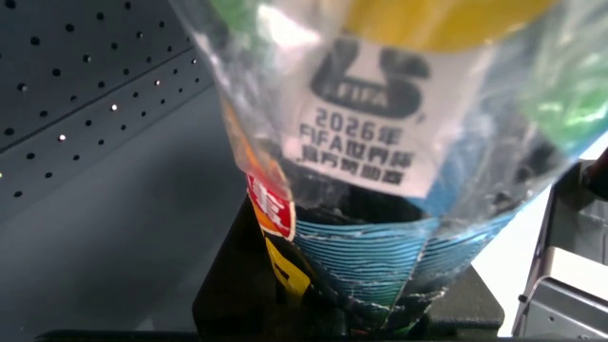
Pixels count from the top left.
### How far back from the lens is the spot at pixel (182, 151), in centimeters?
About 31.7 cm

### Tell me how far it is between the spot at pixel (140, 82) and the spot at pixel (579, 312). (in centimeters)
About 56.6 cm

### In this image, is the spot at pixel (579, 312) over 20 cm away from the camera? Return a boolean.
True

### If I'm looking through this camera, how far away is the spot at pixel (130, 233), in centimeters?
About 25.4 cm

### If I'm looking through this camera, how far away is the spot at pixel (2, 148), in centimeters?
About 22.7 cm

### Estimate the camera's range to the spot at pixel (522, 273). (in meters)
About 0.440 m

